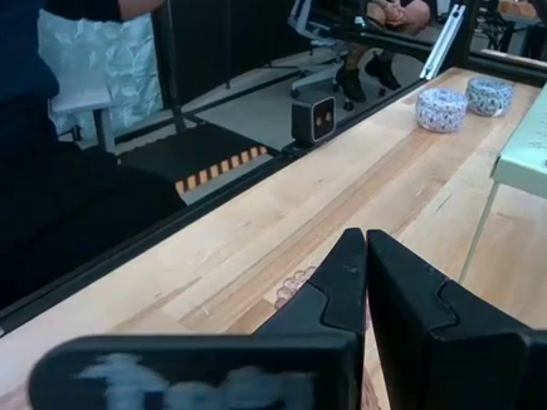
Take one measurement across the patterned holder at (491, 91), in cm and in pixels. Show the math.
Real size ≈ 5.3 cm
Edges: (489, 78), (489, 116)
Size in pixels = 116 − 78 = 38 px
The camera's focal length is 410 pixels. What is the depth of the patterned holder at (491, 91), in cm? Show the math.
Depth = focal length × real size ÷ size in pixels = 410 × 5.3 ÷ 38 = 57.2 cm
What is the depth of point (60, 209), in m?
0.569
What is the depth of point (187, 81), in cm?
244.2
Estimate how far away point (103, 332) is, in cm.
24.0
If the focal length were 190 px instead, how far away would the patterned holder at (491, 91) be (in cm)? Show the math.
Depth = focal length × real size ÷ size in pixels = 190 × 5.3 ÷ 38 = 26.5 cm
